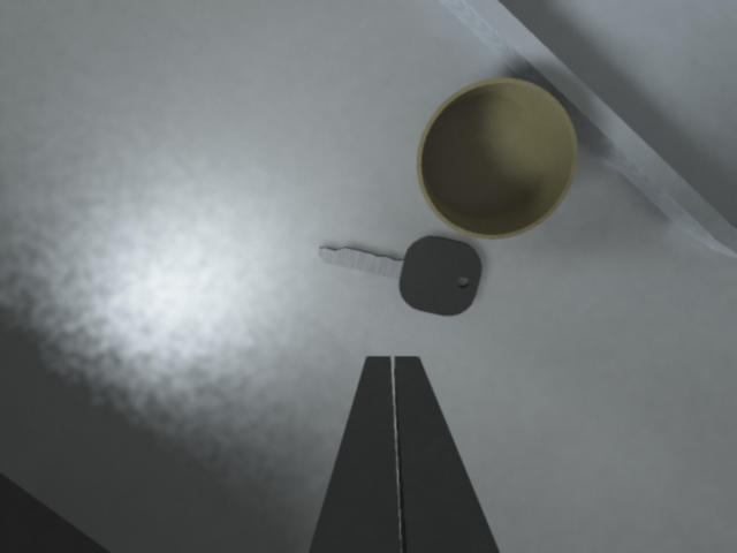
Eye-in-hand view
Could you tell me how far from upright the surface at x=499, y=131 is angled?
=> roughly 90 degrees
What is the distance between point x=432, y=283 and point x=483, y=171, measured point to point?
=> roughly 0.042 meters
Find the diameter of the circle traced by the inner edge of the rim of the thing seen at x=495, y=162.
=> roughly 0.039 meters
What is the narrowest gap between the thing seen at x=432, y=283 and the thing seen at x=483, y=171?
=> roughly 0.008 meters
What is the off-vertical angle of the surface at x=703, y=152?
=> roughly 90 degrees
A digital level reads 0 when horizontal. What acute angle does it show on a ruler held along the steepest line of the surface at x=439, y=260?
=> roughly 0 degrees
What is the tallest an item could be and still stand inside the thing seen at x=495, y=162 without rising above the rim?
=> roughly 0.029 meters
